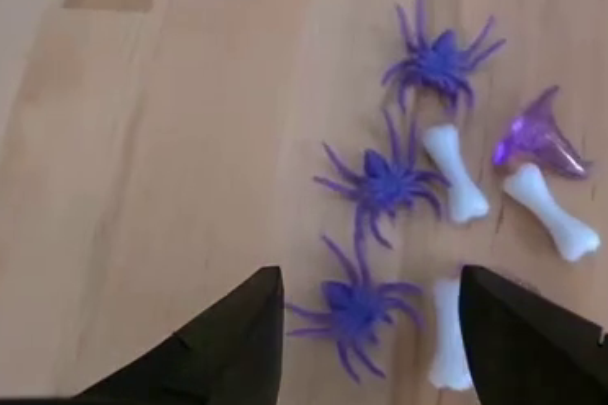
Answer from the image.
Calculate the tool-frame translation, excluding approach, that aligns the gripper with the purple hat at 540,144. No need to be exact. Right: 4 centimeters / up: 2 centimeters.
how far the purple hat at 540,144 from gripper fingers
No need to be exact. About 6 centimeters.
